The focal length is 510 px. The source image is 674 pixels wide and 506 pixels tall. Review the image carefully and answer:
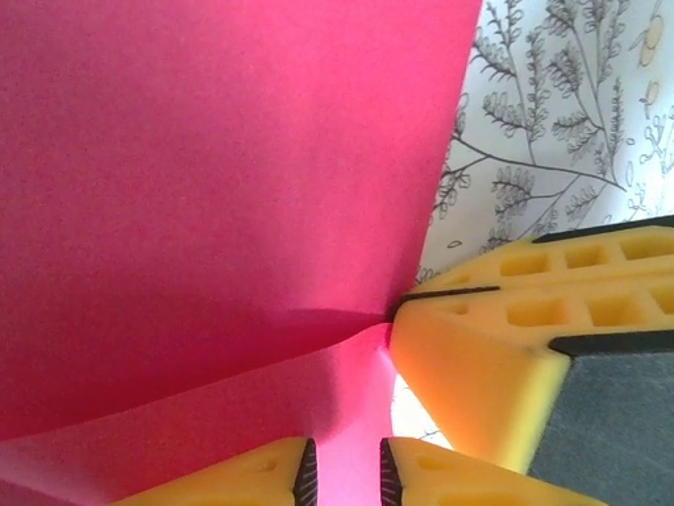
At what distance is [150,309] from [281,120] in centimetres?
3.3

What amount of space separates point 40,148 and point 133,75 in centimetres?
1.3

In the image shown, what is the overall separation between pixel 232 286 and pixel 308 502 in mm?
36

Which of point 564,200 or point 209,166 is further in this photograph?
point 564,200

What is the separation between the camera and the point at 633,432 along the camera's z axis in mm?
78

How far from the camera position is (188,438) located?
83 mm

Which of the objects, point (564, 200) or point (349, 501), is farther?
point (564, 200)

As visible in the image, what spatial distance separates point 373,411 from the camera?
0.12m

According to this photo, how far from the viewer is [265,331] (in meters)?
0.09

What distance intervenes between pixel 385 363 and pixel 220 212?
57mm

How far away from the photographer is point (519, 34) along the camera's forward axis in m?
0.11

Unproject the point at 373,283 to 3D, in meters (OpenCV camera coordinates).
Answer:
(0.007, 0.006, 0.103)

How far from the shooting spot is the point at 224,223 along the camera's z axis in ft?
0.25

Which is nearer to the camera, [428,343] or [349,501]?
[428,343]

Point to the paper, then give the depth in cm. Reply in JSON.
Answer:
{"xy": [177, 152], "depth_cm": 6.8}

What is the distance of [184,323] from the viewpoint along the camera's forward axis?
0.08 metres

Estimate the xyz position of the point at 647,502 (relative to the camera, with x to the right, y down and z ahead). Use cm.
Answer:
(5.1, 4.1, 8.2)

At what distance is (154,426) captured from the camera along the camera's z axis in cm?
7.8
